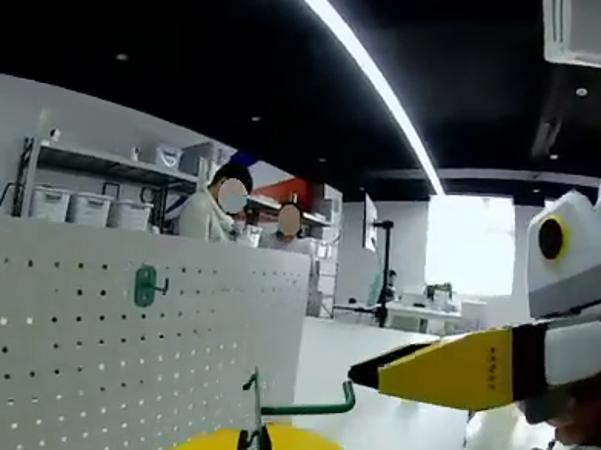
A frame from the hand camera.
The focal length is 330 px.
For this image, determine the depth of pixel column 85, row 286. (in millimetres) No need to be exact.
251
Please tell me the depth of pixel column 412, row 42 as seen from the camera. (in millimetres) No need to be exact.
2317
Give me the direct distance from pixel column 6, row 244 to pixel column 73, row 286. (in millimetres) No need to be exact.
77
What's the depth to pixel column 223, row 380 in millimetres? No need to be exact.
408
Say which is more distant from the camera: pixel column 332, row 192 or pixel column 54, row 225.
pixel column 332, row 192
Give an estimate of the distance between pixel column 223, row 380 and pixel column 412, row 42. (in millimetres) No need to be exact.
2821
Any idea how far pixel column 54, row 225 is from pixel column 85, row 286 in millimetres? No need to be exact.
66
